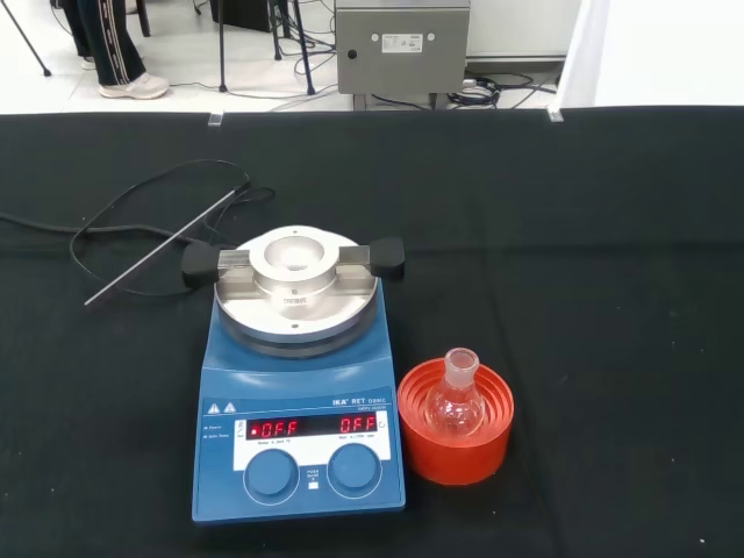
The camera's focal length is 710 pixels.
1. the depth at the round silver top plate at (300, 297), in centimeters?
The depth is 59.0 cm.
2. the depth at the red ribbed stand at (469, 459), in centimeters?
The depth is 55.3 cm.
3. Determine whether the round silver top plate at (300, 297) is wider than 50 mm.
Yes.
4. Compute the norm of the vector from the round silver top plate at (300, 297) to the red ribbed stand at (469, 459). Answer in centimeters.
I'd say 18.8 cm.
